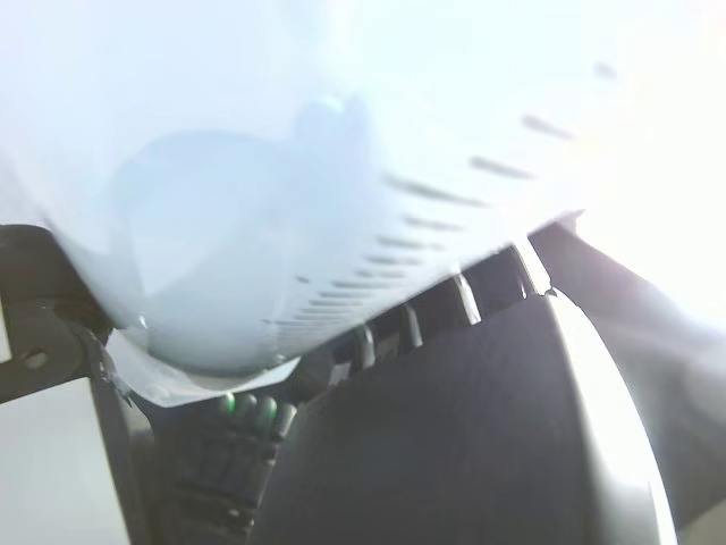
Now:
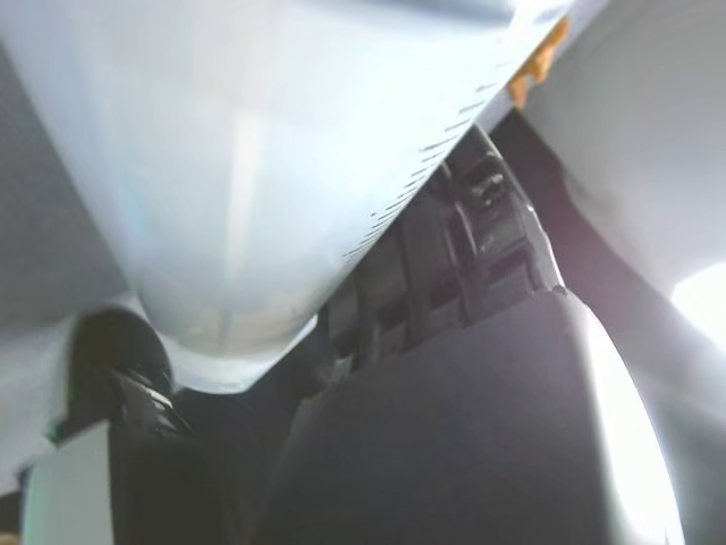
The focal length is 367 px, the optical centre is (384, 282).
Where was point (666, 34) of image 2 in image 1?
out of view
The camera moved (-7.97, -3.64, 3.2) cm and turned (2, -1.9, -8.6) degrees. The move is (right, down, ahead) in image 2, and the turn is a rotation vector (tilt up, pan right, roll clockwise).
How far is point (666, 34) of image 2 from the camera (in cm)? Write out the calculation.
Same point in image 1: out of view, so can't triangulate
Depth by eye ~ 34.8 cm
